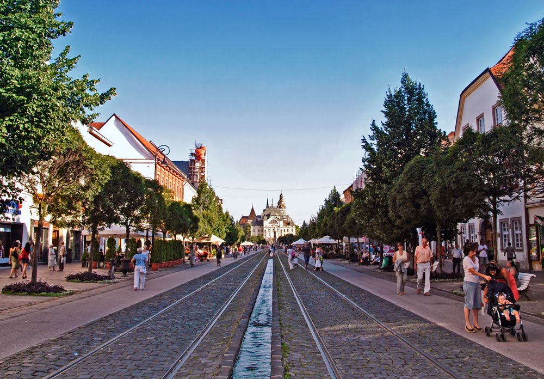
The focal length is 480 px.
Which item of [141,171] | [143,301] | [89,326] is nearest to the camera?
[89,326]

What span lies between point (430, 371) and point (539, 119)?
8.97m

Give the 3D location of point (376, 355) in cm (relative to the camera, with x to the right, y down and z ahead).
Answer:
(161, 255, 737)

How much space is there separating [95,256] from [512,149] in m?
27.0

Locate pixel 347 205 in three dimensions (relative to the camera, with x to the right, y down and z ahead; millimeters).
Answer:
(7777, 1657, 49625)

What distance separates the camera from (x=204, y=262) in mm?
52750

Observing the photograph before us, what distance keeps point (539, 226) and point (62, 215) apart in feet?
80.6

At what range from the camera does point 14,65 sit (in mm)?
11398

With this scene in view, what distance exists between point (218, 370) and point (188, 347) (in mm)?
2160

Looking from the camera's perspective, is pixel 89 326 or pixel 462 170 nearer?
pixel 89 326

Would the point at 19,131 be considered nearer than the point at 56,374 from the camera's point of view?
No

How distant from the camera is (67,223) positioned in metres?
22.9

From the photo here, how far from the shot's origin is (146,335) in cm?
908

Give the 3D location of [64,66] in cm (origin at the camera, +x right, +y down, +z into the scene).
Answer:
(-591, -349, 1368)

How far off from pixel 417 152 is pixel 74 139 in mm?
17852

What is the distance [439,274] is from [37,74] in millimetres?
18572

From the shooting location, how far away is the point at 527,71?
1242 centimetres

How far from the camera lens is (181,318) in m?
11.3

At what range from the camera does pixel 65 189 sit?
17547 millimetres

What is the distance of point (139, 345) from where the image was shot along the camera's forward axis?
8.09 metres

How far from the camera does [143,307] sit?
43.9 ft

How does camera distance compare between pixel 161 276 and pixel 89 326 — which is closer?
pixel 89 326

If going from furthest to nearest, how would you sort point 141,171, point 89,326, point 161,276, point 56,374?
point 141,171 > point 161,276 > point 89,326 > point 56,374
